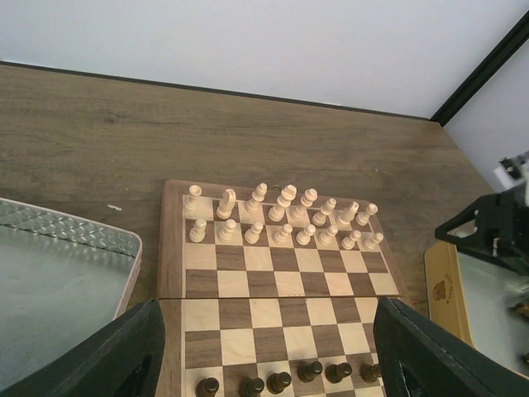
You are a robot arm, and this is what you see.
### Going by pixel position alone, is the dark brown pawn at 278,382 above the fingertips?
Nope

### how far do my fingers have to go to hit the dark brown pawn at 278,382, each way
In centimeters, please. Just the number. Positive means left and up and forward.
-0.8, -17.2, +10.3

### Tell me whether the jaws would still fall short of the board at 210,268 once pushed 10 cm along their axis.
Yep

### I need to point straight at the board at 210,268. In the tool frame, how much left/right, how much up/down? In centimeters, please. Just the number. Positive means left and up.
+5.8, -12.4

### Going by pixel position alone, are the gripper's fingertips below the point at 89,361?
Nope

